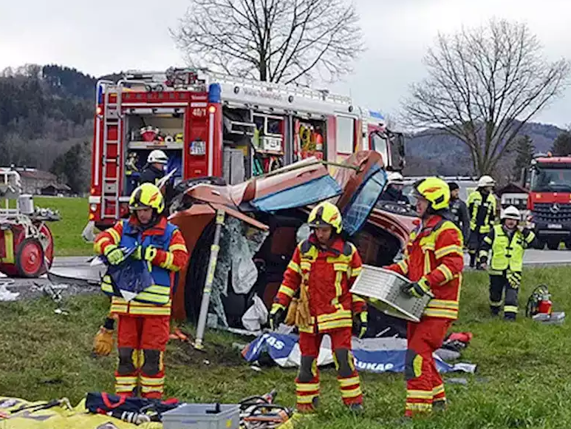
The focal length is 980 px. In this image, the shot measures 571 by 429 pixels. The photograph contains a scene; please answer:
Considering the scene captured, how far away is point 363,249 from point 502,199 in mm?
18322

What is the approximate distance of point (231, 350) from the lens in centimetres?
1024

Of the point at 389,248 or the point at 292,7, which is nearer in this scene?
the point at 389,248

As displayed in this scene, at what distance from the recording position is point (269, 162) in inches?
603

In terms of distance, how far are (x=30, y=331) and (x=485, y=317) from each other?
6981 mm

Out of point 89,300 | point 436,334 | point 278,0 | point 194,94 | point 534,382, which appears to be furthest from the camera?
point 278,0

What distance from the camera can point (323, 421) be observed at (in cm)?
662

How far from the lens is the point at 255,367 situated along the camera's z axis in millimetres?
9602

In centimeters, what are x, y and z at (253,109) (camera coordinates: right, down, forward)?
(-48, -158, 1489)

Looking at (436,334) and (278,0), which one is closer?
(436,334)

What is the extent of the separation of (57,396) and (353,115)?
34.3 feet

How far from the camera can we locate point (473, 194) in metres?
15.9

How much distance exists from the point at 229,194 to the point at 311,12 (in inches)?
753

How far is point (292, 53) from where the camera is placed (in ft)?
94.6

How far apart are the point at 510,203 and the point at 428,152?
27.6 metres

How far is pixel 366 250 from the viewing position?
40.4 feet

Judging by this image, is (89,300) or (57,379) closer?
(57,379)

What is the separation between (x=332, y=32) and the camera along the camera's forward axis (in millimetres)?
29352

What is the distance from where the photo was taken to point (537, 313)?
14245 millimetres

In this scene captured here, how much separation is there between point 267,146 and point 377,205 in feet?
11.0

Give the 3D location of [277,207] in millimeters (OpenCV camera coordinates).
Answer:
(-91, -78, 10982)

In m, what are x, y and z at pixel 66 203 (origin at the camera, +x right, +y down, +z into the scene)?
(-11.69, -0.61, 52.31)

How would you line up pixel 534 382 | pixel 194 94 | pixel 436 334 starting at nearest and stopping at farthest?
pixel 436 334 < pixel 534 382 < pixel 194 94
